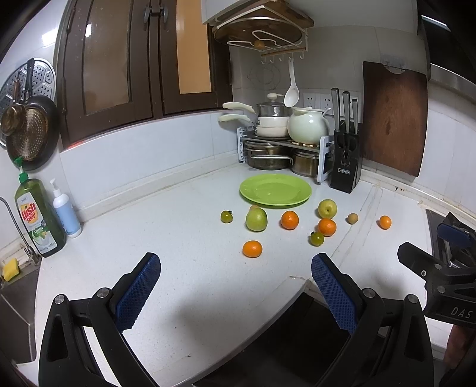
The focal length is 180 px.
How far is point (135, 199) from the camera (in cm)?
57.6
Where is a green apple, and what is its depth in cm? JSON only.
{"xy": [327, 207], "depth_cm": 39.8}
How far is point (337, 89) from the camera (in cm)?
38.5
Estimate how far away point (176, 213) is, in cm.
48.8
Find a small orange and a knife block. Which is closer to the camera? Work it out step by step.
Small orange: pixel (290, 219), depth: about 38.1 cm
Knife block: pixel (347, 157), depth: about 49.3 cm
Comparison: 38.1 < 49.3
Closer to the camera: small orange
